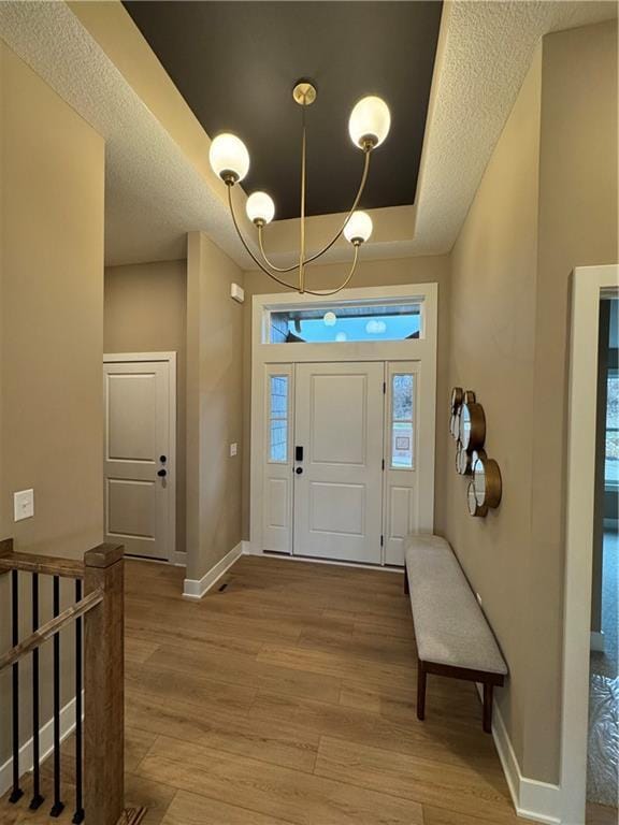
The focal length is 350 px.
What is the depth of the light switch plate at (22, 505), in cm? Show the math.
Opposite edges: (24, 489), (24, 520)
Real span ≈ 13.0 cm
Apparent span = 520 - 489 = 31 px
Depth = focal length × real span / apparent span = 350 × 13.0 / 31 = 146.8 cm
